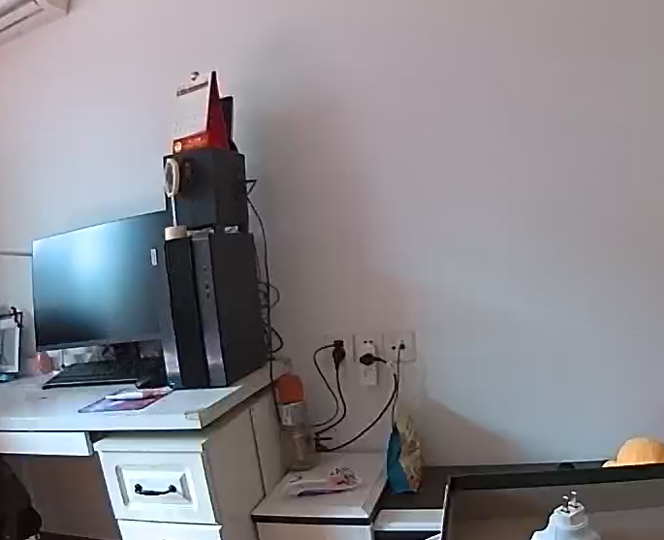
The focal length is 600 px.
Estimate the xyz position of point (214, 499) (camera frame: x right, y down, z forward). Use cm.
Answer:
(-26.9, 48.4, 121.5)

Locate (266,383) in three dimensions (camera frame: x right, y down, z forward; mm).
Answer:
(-178, 294, 1560)

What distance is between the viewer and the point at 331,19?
1680 mm

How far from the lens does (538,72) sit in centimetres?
152.2

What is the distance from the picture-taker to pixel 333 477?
4.722 ft

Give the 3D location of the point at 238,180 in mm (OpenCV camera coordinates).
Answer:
(-255, -243, 1597)

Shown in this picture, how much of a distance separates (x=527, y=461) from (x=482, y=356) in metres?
0.331

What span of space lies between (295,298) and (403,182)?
1.453ft

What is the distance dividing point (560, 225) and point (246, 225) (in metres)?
0.844

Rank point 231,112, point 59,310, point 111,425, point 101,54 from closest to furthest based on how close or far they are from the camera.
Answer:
point 111,425 → point 231,112 → point 59,310 → point 101,54

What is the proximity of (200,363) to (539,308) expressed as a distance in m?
0.891

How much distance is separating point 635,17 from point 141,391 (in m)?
1.684

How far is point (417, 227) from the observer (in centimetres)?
161.2

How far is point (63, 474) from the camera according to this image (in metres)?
2.031

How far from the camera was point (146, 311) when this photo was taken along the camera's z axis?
1.666 m

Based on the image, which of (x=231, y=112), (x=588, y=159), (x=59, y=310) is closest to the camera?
(x=588, y=159)

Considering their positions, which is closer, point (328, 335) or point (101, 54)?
point (328, 335)

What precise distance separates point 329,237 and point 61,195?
100.9 centimetres

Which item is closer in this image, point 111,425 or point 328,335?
point 111,425

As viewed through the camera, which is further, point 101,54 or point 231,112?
point 101,54

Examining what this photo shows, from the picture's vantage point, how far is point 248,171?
174.5 centimetres

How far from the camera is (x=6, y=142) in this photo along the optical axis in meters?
2.046

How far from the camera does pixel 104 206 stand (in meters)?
1.895
